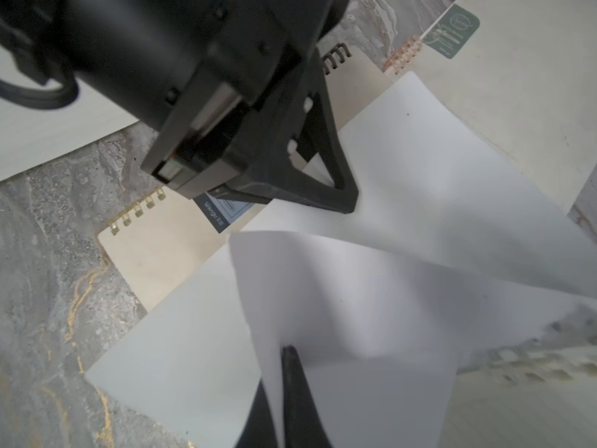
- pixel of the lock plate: lock plate not found
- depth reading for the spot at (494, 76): 25.6 cm
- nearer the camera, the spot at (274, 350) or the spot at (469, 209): the spot at (274, 350)
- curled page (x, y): (441, 174)
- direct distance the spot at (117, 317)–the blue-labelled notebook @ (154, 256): 4.5 cm
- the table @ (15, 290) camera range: 16.6 cm
